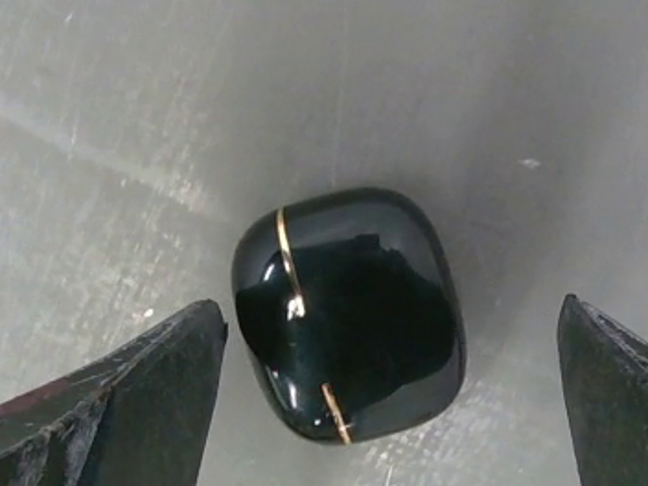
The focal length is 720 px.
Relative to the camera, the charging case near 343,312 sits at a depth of 144 mm.
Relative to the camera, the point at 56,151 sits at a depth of 162 mm.
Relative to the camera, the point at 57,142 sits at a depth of 161 mm.
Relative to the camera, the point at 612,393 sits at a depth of 108 mm.
